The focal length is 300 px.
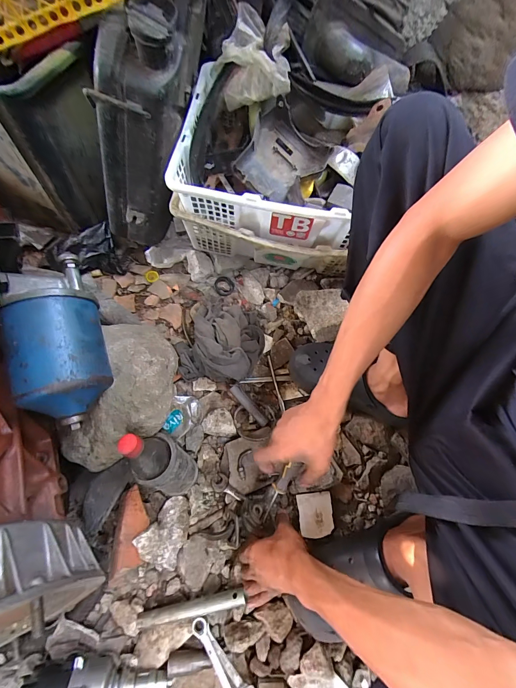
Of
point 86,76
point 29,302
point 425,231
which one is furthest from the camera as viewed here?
point 86,76

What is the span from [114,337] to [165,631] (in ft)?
1.551

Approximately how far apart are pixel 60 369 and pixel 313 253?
475 millimetres

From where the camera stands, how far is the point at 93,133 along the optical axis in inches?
25.18

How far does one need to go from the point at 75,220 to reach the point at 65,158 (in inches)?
6.14

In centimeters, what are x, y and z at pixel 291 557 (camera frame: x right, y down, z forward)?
(4.1, 26.6, 38.0)

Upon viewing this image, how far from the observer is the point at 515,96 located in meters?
0.208

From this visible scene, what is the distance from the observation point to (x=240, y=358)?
0.626 metres

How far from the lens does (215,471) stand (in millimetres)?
569

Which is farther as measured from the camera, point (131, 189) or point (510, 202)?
point (131, 189)

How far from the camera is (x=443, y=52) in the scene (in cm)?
68.3

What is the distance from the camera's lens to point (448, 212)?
28.3 cm

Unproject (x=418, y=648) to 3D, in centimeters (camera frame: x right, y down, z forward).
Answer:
(12.1, 23.0, 23.0)

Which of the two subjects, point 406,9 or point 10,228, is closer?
point 10,228

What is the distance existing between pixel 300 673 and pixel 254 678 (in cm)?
6.9

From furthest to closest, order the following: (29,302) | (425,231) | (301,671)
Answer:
1. (301,671)
2. (29,302)
3. (425,231)

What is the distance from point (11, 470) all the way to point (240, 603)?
371 millimetres

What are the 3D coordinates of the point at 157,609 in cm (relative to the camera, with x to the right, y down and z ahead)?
(-16.0, 42.2, 48.4)

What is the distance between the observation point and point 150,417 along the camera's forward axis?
0.459 meters

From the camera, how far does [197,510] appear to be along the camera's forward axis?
1.837 ft

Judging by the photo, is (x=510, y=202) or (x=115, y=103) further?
(x=115, y=103)

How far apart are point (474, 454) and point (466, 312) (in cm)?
17.3

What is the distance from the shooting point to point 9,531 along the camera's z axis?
0.278 meters
